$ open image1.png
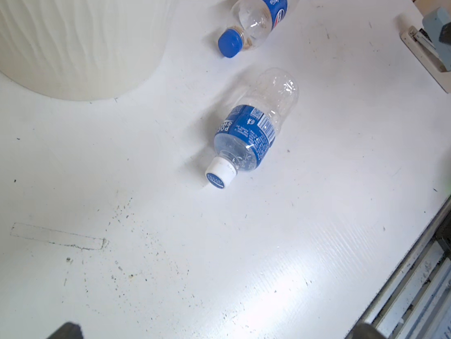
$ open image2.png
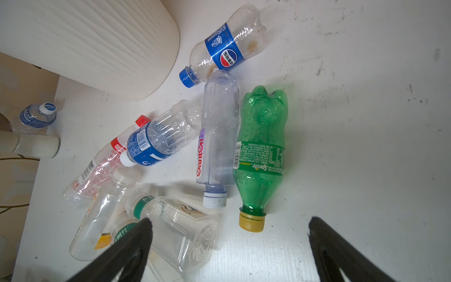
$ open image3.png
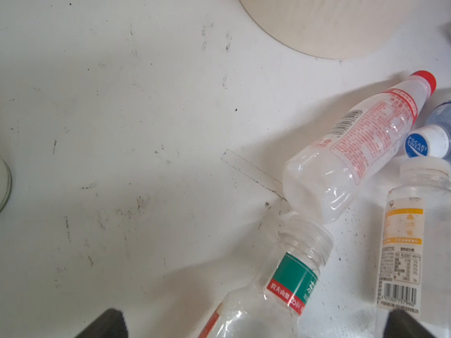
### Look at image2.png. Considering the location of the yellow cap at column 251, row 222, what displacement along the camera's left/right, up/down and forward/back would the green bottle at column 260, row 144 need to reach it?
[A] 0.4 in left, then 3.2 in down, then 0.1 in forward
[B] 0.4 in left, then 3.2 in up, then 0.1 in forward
[A] 0.4 in left, then 3.2 in down, then 0.1 in forward

